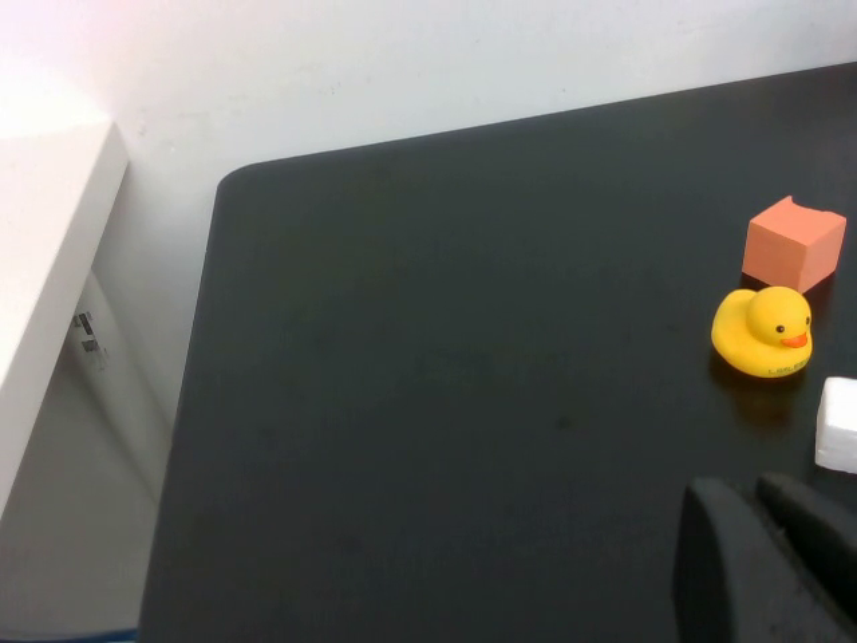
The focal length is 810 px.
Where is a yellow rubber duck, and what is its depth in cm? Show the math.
Location: (759, 328)
Edge pixels: (761, 291), (761, 377)
Span in the image = 377 - 291 = 86 px
Real span ≈ 4.4 cm
Distance from the camera = focal length * real span / span in the image = 810 * 4.4 / 86 = 41.4 cm
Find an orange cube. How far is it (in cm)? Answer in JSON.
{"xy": [793, 247], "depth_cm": 45.9}
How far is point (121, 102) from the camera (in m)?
0.652
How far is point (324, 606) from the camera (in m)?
0.356
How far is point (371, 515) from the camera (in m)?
0.390
